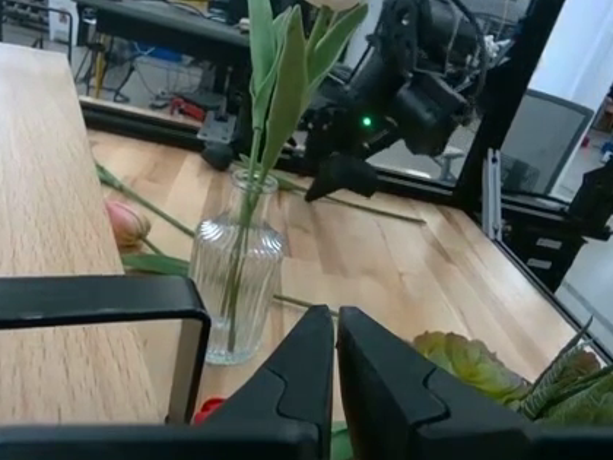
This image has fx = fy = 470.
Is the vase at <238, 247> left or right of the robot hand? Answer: Left.
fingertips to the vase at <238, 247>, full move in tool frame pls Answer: 48 mm left / 56 mm down / 203 mm forward.
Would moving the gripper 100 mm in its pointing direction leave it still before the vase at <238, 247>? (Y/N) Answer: Y.
